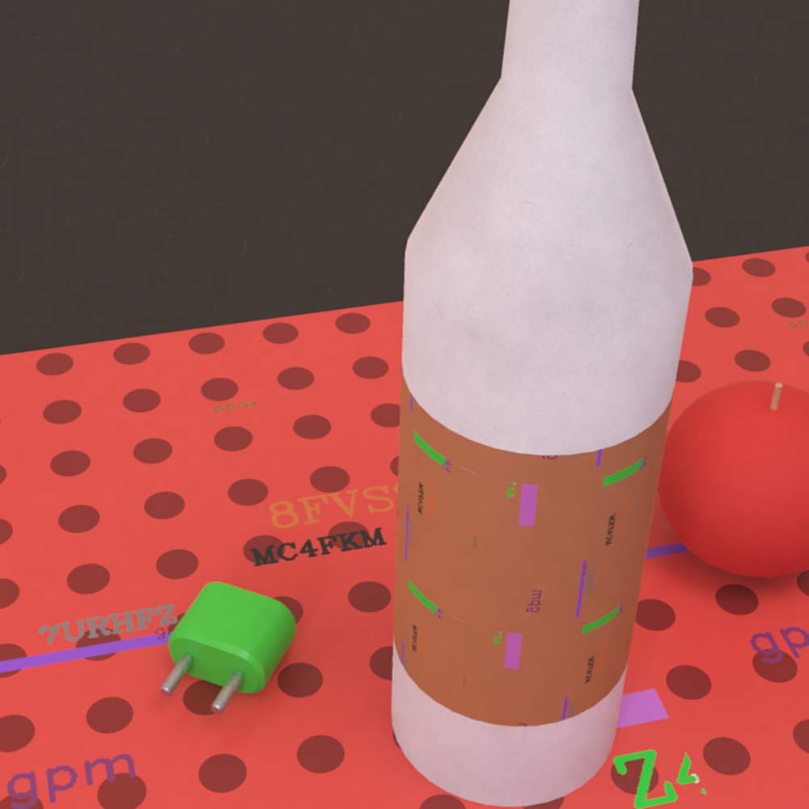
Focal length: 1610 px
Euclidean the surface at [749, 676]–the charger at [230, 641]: 18.0 centimeters.
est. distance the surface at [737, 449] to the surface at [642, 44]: 246.7 centimeters.
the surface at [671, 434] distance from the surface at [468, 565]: 15.8 centimeters.
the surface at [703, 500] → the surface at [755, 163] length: 213.4 centimeters.
